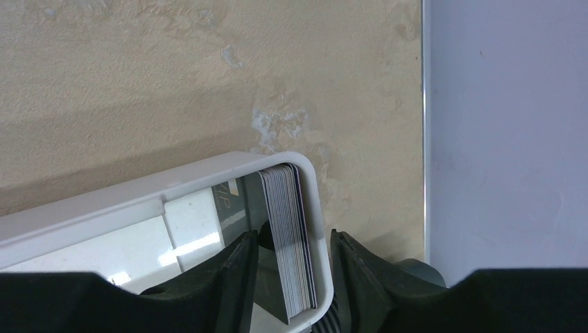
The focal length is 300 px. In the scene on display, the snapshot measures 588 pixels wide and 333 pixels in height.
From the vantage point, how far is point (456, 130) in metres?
0.304

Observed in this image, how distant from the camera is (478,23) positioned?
0.262 m

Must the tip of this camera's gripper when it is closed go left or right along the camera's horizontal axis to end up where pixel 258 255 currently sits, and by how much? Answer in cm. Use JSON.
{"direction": "left", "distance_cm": 1.9}

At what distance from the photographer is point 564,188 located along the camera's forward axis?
23.5cm

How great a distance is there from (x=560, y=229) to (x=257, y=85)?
0.874 ft

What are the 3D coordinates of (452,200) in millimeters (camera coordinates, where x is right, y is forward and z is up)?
(166, 325, -33)

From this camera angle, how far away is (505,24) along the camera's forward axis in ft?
0.802

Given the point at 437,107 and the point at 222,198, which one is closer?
the point at 222,198

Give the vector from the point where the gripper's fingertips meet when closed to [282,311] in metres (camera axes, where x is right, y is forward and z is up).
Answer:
(-0.007, 0.015, -0.040)

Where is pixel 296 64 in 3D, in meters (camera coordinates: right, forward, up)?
(-0.002, 0.198, 0.069)

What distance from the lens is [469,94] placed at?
284 mm

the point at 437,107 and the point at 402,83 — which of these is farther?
the point at 437,107

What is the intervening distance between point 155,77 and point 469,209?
30.8cm

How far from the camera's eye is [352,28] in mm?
215

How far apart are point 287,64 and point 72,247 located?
0.518 ft

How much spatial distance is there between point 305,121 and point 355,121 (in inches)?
1.78

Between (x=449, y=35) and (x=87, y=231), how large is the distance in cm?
32.4

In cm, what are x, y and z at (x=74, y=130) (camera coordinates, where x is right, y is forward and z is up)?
(-10.8, 14.4, 1.9)

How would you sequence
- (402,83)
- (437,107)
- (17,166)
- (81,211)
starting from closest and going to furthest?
(81,211) < (17,166) < (402,83) < (437,107)

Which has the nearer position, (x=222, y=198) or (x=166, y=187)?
(x=166, y=187)

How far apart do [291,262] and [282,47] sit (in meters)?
0.131

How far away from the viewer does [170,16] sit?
0.155 m

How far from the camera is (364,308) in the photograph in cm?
9.0

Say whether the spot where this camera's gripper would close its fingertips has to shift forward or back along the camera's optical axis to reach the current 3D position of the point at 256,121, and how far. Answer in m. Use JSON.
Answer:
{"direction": "forward", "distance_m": 0.045}

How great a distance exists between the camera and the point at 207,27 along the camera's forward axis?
16.6 centimetres

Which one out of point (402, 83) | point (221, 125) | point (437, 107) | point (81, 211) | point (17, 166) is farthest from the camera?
point (437, 107)

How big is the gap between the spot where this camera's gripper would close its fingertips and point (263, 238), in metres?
0.017
